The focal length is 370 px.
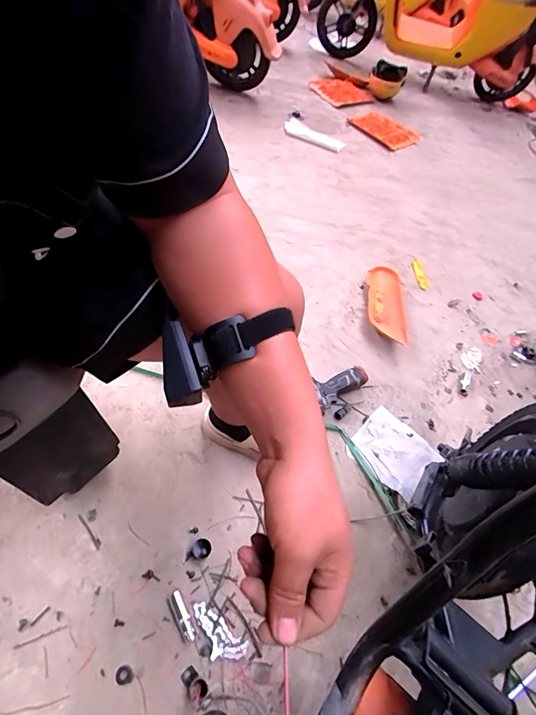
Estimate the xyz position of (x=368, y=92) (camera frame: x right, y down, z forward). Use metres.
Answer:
(0.582, -1.544, 2.138)

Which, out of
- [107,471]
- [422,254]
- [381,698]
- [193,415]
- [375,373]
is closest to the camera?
[381,698]

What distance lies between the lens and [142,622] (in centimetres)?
65.0

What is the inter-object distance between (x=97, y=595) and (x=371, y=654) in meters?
0.495

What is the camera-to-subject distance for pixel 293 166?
1760 millimetres

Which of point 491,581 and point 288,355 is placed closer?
point 288,355

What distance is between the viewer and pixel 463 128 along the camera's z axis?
206.2 centimetres

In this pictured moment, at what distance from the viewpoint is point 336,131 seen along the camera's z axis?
1.925 m

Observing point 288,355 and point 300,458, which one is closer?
point 300,458

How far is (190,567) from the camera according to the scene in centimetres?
71.4

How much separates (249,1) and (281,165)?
0.674m

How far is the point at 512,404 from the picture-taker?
3.707ft

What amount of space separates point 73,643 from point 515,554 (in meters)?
0.702

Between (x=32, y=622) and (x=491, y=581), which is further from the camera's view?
(x=32, y=622)

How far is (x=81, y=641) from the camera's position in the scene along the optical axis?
0.622 metres

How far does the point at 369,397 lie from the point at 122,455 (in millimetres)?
649

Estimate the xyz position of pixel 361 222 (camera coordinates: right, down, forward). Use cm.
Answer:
(37.7, -54.5, 148.8)

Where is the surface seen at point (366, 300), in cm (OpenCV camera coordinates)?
(33.4, -19.2, 124.0)

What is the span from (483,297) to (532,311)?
221mm

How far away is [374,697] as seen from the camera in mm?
465

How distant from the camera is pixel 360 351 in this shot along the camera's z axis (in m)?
1.108

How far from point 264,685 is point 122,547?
347 millimetres

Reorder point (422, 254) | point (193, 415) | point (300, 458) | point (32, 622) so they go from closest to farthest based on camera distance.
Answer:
point (300, 458) → point (32, 622) → point (193, 415) → point (422, 254)
